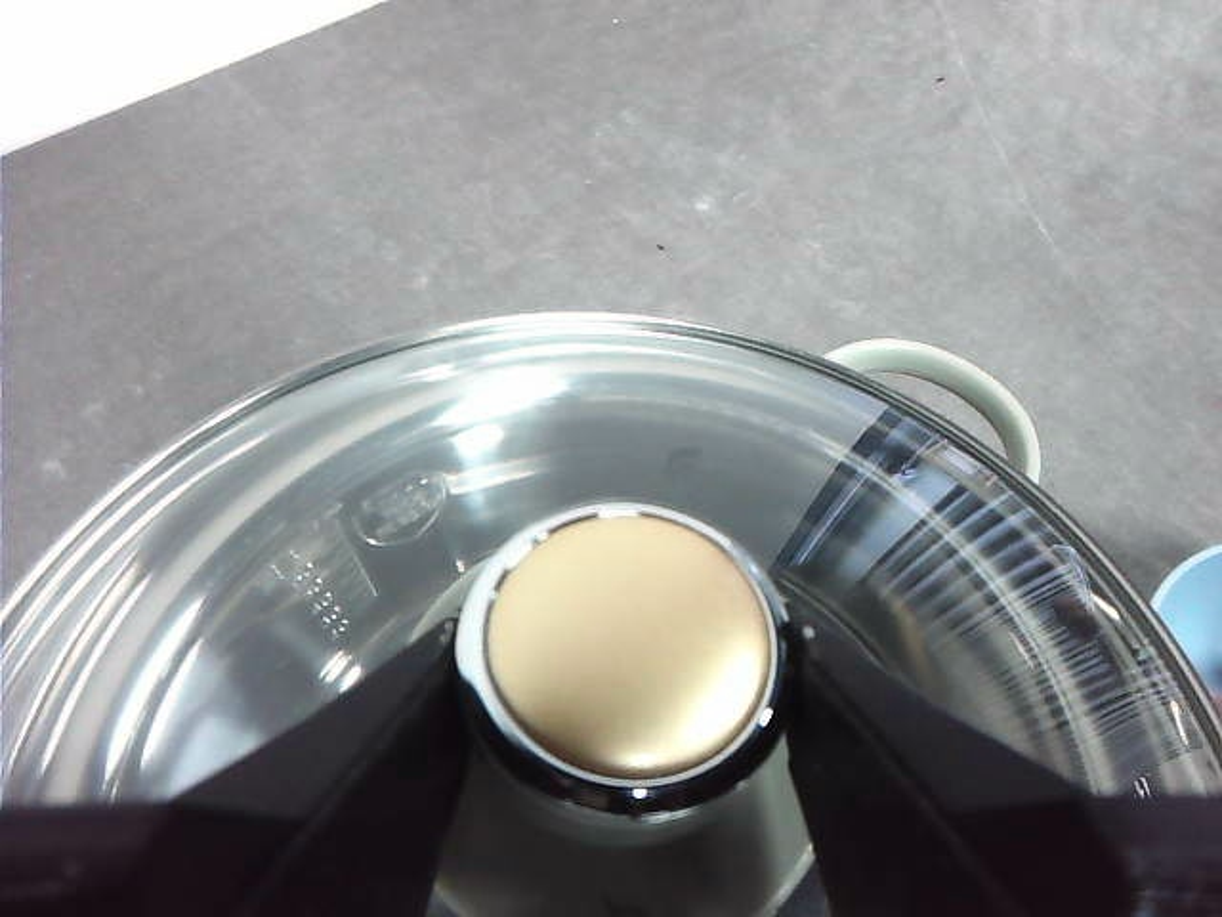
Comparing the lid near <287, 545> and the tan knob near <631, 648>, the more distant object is the lid.
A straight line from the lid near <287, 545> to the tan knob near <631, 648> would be 93 mm long.
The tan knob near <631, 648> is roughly 35 mm across.
